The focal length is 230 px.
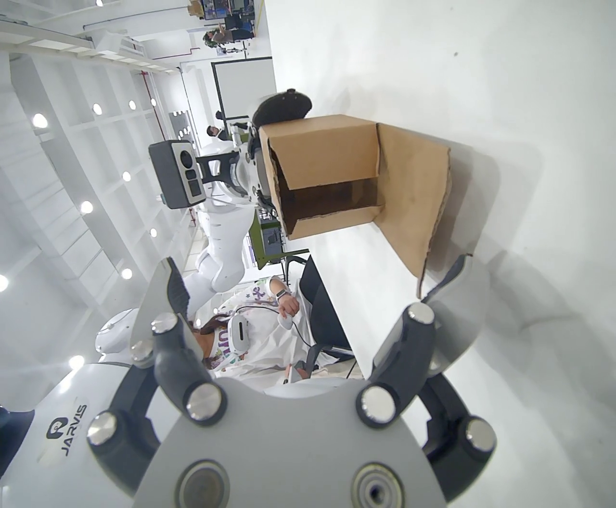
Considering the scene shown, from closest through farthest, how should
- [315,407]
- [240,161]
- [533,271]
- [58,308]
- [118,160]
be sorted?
[315,407]
[533,271]
[240,161]
[58,308]
[118,160]

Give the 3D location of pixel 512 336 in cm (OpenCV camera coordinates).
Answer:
(8.8, 4.1, 9.2)

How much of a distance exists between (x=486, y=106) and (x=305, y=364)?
0.931 m

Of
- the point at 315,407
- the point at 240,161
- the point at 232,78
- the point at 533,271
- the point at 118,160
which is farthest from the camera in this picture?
the point at 118,160

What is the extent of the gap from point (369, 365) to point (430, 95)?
0.325 metres

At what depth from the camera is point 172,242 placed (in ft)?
19.319

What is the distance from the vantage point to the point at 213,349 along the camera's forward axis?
930mm

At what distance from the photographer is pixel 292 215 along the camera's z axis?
7.62 inches

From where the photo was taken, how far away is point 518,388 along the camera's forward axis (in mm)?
91

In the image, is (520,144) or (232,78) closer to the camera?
(520,144)

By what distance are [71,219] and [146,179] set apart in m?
1.958

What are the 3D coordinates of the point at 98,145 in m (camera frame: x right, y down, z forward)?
(-4.185, -1.900, 4.355)

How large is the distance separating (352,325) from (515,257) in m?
0.302

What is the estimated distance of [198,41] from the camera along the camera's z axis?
468.1cm

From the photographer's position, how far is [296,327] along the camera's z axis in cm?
88.6

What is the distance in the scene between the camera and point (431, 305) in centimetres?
7.7

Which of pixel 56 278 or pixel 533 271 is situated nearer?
pixel 533 271

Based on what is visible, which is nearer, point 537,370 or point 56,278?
point 537,370

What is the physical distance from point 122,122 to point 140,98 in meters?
1.047

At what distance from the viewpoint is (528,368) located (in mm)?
86

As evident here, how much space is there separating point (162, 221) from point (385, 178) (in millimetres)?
6746

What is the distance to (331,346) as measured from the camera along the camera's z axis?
32.79 inches

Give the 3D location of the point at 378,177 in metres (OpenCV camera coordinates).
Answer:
(0.054, -0.047, 0.169)
